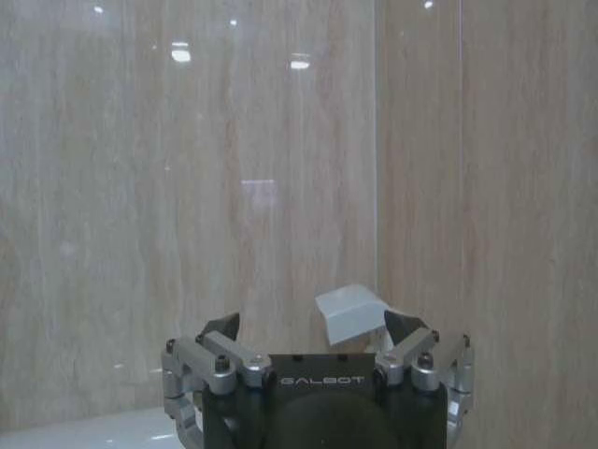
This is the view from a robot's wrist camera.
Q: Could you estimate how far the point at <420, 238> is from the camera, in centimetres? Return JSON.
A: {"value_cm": 49.8}
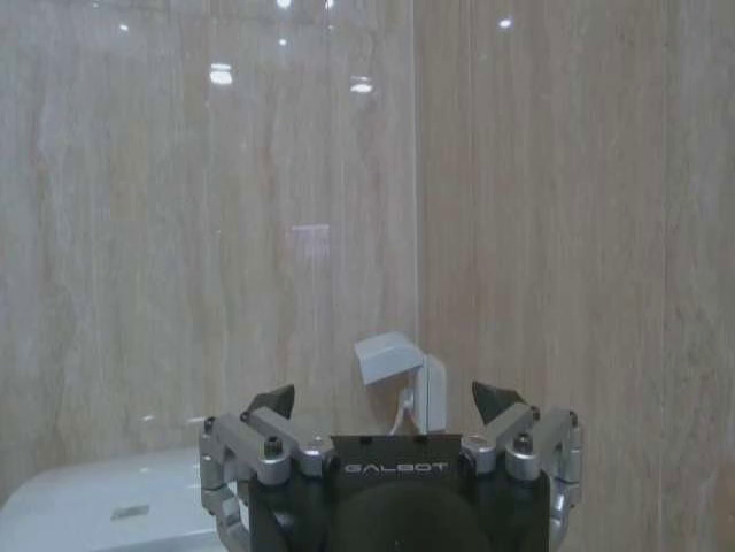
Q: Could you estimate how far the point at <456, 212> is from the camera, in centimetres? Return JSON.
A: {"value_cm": 63.3}
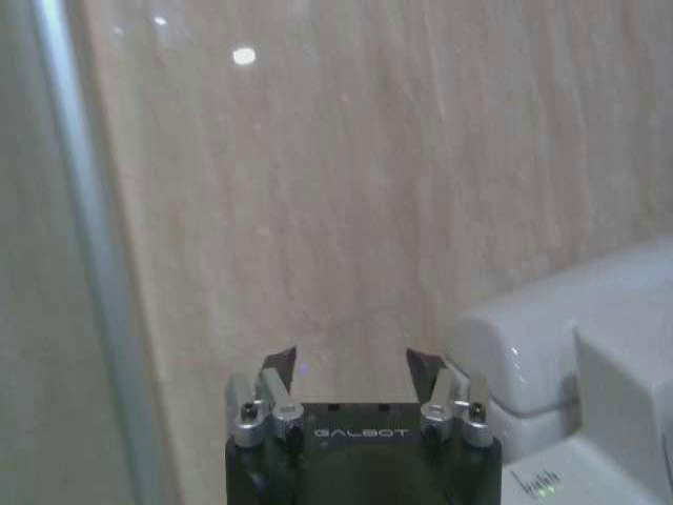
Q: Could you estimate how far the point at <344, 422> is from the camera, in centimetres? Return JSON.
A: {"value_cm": 13.7}
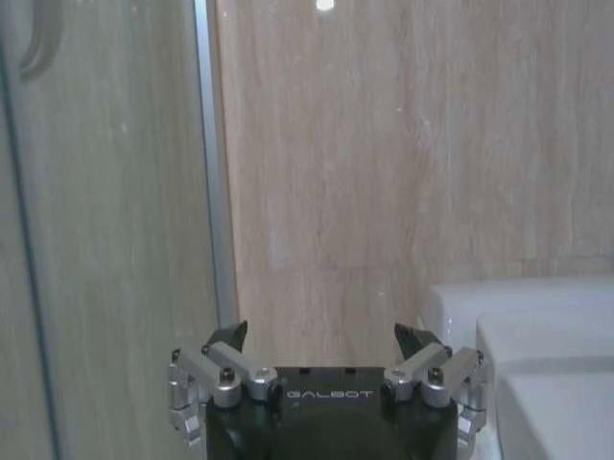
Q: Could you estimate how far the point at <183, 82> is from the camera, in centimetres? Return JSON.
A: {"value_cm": 59.3}
